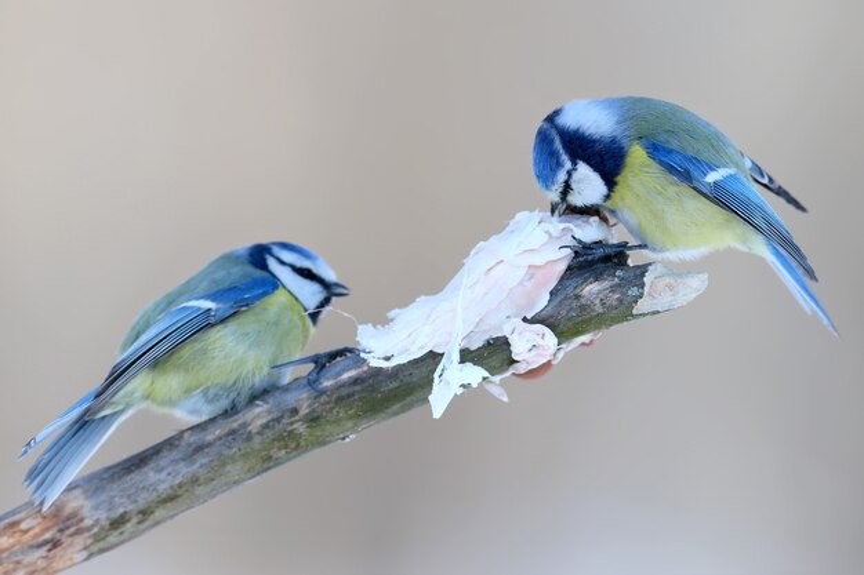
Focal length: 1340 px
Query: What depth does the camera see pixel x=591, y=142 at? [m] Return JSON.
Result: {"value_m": 0.410}
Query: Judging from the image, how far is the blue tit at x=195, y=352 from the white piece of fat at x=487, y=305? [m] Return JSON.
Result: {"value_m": 0.100}
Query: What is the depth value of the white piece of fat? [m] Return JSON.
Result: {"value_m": 0.372}
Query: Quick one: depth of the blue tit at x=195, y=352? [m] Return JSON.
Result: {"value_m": 0.415}
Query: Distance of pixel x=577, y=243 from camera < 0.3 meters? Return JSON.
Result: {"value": false}
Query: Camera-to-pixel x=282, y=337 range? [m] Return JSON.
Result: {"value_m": 0.426}
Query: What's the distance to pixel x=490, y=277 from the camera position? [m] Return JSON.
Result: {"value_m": 0.375}
